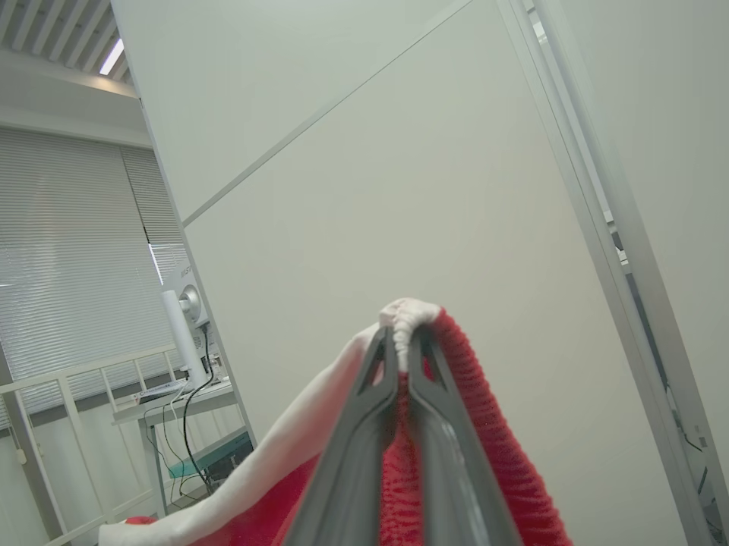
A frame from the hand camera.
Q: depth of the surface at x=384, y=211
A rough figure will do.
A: 0.74 metres or so.
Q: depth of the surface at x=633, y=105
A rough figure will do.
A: 0.51 metres or so.
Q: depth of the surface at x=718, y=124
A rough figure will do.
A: 0.44 metres or so.
